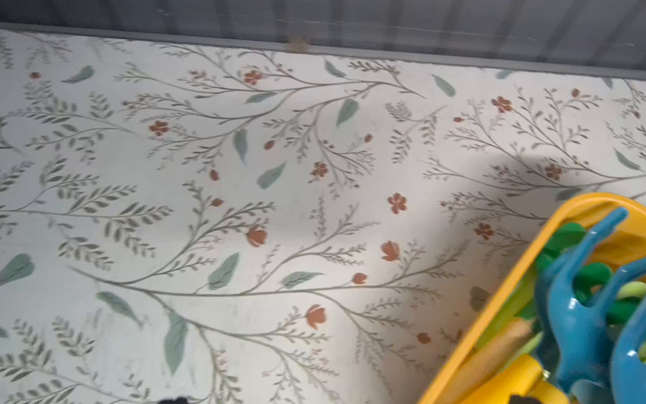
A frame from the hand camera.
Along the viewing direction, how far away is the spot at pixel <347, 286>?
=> Approximately 10.9 inches
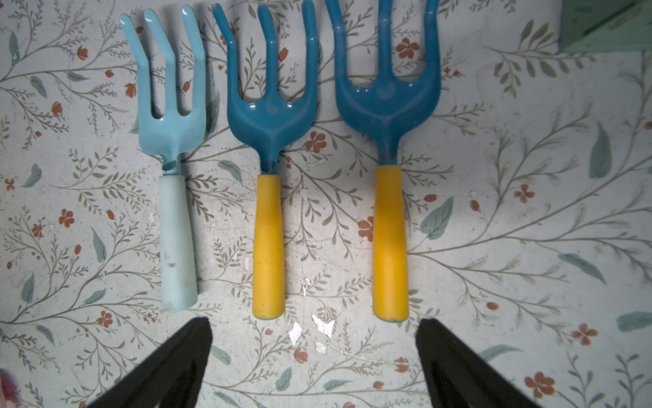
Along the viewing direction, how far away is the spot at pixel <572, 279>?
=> Approximately 6.5 inches
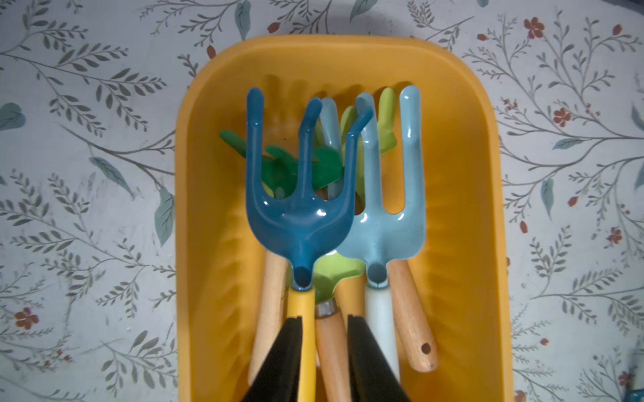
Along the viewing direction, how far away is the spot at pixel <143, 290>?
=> Approximately 6.5 inches
